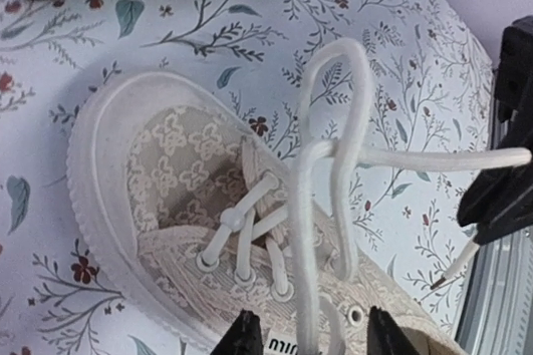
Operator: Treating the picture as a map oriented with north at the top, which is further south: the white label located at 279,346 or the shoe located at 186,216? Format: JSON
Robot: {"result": "the white label"}
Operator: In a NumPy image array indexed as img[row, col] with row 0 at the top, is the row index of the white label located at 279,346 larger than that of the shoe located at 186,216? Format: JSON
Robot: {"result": "yes"}
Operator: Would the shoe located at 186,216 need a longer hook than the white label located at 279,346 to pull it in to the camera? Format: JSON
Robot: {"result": "yes"}
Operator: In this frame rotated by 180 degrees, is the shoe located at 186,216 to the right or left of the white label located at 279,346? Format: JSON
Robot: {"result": "right"}
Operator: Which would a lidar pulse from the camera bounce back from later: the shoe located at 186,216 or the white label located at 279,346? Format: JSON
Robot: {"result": "the shoe"}
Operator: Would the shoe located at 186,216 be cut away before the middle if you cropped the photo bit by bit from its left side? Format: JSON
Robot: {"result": "yes"}
